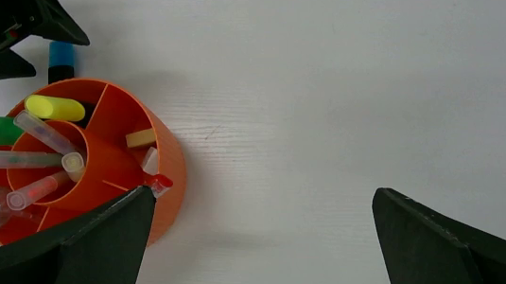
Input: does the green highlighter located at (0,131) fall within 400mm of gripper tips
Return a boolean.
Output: True
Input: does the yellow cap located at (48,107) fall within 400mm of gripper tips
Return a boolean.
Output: True
